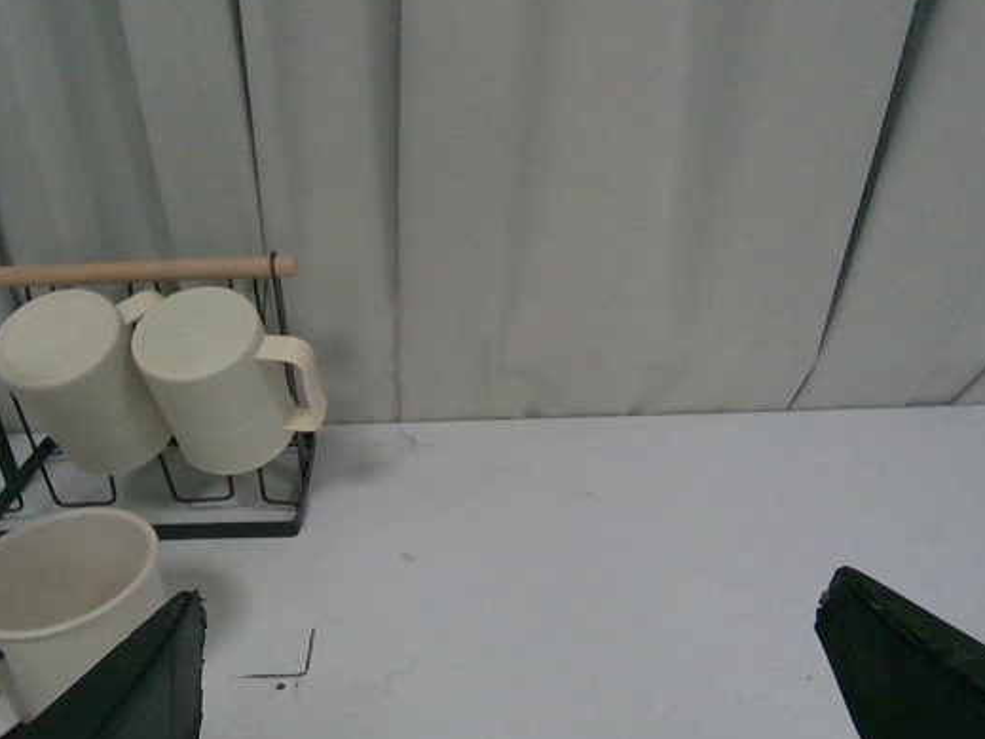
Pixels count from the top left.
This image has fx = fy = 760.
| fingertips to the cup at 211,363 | 35.0 cm |
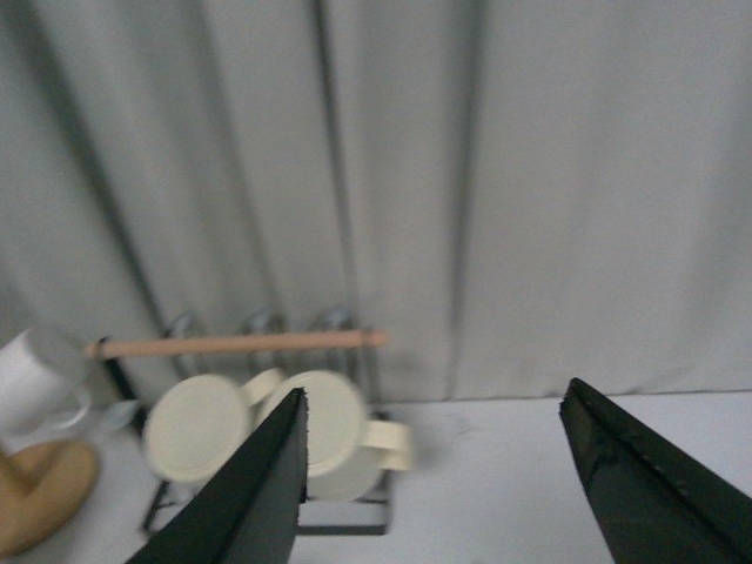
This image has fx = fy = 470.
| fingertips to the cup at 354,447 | 21.0 cm |
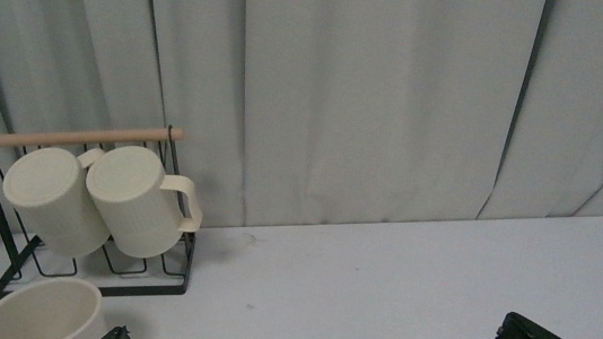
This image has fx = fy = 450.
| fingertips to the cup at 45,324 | 37.5 cm |
